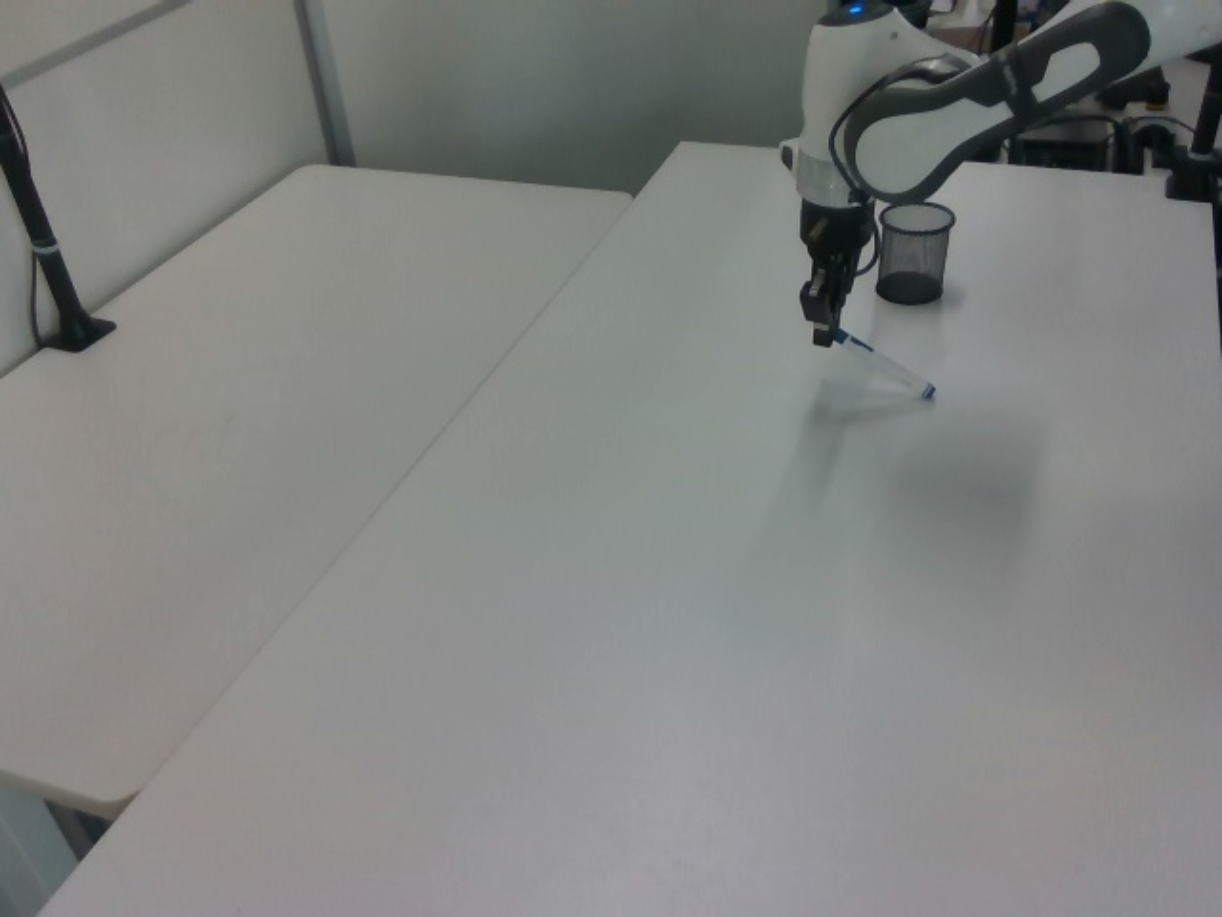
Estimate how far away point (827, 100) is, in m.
1.084
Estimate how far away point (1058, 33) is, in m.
0.901
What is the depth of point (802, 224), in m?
1.195
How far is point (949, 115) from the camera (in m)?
0.960
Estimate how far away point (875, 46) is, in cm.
105.0
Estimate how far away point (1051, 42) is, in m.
0.904
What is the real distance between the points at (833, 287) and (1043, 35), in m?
0.360
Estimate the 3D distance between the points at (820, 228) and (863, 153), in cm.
17.3
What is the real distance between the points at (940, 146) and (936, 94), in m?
0.042
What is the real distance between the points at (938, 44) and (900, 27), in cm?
3.9
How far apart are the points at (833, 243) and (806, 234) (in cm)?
3.1
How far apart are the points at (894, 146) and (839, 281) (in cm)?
24.7
